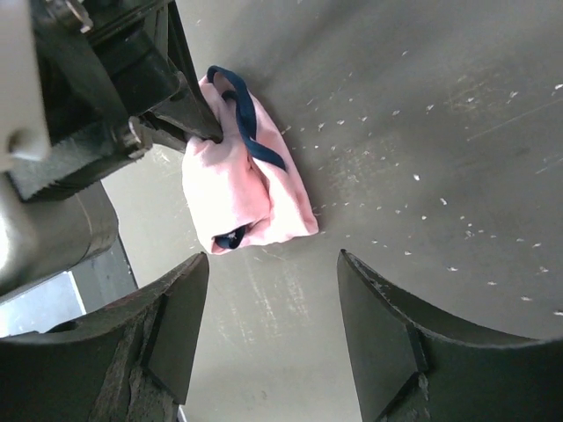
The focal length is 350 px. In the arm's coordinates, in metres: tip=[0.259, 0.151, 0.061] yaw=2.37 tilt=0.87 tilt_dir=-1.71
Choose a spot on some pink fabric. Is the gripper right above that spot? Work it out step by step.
Pink fabric: pixel (233, 191)
Spot straight below the gripper: (326, 235)
Error right in the image ≈ -0.039 m
Error up in the image ≈ 0.025 m
Image right, in the arm's axes = (cos(yaw), sin(yaw)) = (cos(2.37), sin(2.37)) = (-0.717, 0.697)
Image up, in the arm's axes = (-sin(yaw), cos(yaw)) = (-0.697, -0.717)
Move = error right * image right + error up * image up = -0.039 * (-0.717, 0.697) + 0.025 * (-0.697, -0.717) = (0.011, -0.045) m
Target = tip + move = (0.259, 0.151) + (0.011, -0.045) = (0.270, 0.106) m
Distance to move = sqrt(0.011^2 + (-0.045)^2) = 0.046 m
Lined up (within 0.02 m)? 0.046 >= 0.02, so no
